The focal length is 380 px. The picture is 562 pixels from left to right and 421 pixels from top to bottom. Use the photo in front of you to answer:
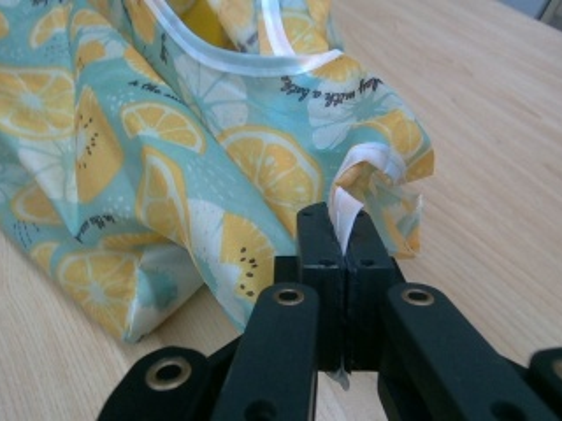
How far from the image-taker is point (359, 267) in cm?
7.6

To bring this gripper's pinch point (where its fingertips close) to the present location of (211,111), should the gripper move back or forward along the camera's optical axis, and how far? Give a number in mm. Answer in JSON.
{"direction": "forward", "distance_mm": 42}

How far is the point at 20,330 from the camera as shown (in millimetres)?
170

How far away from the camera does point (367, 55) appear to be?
1.159 feet

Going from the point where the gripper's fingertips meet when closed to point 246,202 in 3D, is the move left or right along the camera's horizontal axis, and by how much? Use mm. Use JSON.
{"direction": "left", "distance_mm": 24}

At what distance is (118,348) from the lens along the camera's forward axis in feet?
0.55

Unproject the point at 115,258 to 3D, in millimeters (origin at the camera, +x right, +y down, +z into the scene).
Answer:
(-72, 21, 169)

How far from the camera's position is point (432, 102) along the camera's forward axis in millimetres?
311

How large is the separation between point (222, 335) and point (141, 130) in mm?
95

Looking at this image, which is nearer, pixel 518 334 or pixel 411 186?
pixel 518 334

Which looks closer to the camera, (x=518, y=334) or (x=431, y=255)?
(x=518, y=334)

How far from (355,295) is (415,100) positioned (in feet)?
0.90

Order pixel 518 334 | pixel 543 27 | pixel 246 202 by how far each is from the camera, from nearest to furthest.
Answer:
pixel 246 202 < pixel 518 334 < pixel 543 27

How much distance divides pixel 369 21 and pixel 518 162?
0.22 metres

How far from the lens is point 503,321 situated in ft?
0.62

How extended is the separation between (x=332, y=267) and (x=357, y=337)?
0.051ft

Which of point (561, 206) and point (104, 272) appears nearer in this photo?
point (104, 272)

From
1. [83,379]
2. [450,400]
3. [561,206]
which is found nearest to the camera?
[450,400]

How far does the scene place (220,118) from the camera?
153 millimetres

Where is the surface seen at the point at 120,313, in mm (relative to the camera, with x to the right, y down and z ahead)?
(-68, 44, 164)

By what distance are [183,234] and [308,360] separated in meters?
0.09

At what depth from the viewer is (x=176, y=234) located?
0.14 m

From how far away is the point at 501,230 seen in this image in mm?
228

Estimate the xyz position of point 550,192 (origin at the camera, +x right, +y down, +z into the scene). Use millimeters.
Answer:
(185, -13, 253)

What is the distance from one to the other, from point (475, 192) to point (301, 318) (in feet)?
0.73

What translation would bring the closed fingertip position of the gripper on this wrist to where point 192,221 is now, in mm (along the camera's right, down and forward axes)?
(-39, -3, 2)

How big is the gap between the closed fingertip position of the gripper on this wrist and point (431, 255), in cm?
12.5
